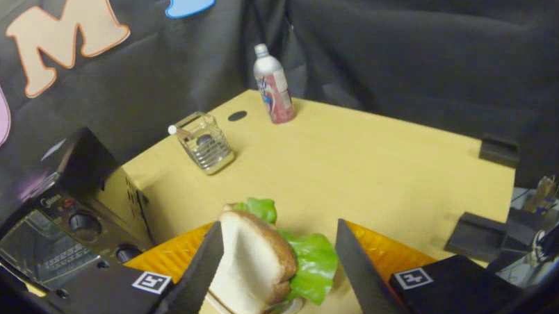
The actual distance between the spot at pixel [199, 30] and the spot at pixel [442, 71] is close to 31.8 inches.
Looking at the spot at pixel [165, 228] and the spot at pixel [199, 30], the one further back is the spot at pixel [199, 30].
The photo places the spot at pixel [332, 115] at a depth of 18.7 inches.
